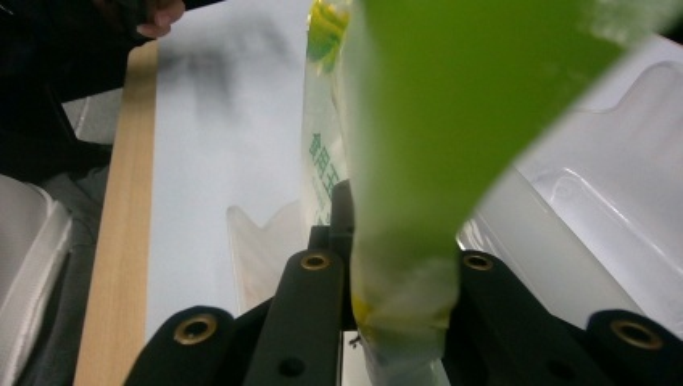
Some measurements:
Q1. Is pixel [144, 193] nearer than 170 mm to the camera or not? Return a boolean.
A1. False

Q2. Determine whether pixel [150, 250] is positioned at a distance of less than 100 mm from the camera. Return a boolean.
A2. False

Q3. How long would a straight line from pixel [562, 193] to pixel [176, 32] be? Roughly is fine.
A3. 552 mm.

